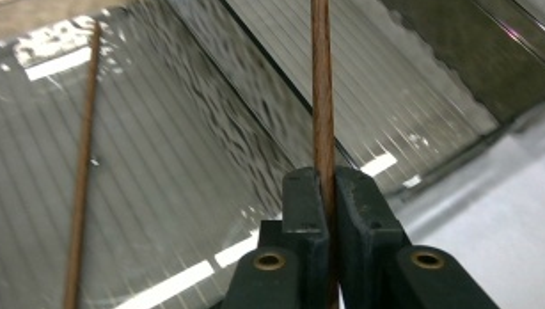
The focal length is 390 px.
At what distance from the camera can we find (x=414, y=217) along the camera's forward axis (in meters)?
0.25

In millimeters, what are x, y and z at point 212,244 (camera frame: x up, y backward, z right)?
(-54, -231, -36)

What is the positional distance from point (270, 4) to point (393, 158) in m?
0.18

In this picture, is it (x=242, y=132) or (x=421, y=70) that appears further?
(x=421, y=70)

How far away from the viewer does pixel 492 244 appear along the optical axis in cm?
24.7

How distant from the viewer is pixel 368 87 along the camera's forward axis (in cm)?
30.4

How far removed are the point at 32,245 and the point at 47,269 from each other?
17mm

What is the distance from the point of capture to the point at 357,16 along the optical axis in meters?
0.35

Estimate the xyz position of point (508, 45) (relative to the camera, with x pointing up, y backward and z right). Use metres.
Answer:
(0.071, -0.246, 0.155)

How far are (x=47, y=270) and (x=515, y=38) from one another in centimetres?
31.4

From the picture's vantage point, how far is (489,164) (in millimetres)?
280

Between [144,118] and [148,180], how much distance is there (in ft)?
0.16

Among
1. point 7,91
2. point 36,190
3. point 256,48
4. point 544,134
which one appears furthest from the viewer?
point 544,134

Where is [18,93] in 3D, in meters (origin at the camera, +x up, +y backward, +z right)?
(0.042, -0.277, -0.175)

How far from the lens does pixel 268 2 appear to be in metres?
0.35

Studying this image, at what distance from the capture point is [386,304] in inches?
2.54

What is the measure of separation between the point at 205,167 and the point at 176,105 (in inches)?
2.16

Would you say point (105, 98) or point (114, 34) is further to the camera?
point (114, 34)

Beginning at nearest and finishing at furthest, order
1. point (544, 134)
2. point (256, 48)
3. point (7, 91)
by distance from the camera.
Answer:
point (256, 48) < point (7, 91) < point (544, 134)

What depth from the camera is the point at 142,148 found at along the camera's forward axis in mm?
261

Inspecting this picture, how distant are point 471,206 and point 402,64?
131 mm

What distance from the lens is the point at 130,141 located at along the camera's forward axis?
0.864ft

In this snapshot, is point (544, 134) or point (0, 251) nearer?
point (0, 251)
